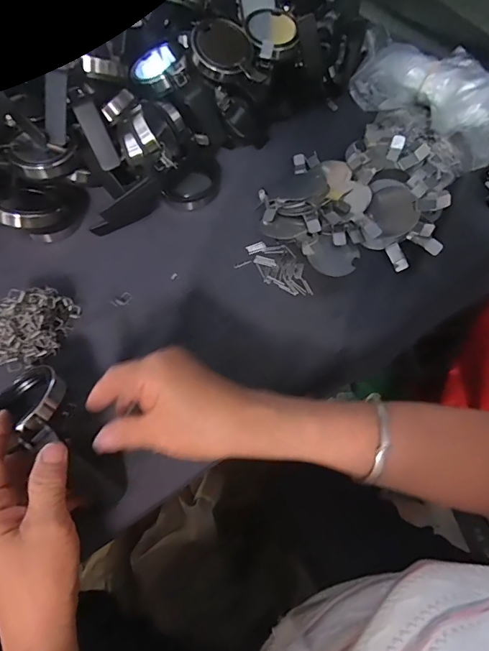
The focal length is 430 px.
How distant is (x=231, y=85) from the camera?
48.9 cm

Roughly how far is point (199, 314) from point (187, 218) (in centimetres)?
14.1

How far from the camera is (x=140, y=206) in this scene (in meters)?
0.446

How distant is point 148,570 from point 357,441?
13.12 inches

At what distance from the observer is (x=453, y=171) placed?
20.33 inches

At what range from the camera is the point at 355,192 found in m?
0.473

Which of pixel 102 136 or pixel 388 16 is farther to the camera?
pixel 388 16

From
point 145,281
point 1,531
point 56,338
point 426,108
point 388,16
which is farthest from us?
point 388,16

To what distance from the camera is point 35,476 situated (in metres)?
0.276

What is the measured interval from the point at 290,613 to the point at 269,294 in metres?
0.290

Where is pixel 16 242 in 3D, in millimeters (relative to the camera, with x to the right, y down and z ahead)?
(-256, -93, 478)

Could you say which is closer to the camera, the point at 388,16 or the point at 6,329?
the point at 6,329

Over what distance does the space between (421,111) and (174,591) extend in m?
0.670

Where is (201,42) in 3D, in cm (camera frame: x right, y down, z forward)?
(-4.8, -31.5, 47.3)

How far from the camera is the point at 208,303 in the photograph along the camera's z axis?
42.6 cm

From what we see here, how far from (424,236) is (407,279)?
5.0 cm

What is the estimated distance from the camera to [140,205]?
1.464 ft

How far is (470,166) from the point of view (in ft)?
1.652

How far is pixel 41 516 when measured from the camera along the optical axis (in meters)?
0.262

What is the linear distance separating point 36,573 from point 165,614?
0.286 meters

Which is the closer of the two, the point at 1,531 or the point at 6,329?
the point at 1,531

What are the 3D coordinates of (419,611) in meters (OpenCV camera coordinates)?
(0.099, 0.162, 0.241)

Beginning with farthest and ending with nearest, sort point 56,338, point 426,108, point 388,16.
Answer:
point 388,16, point 426,108, point 56,338
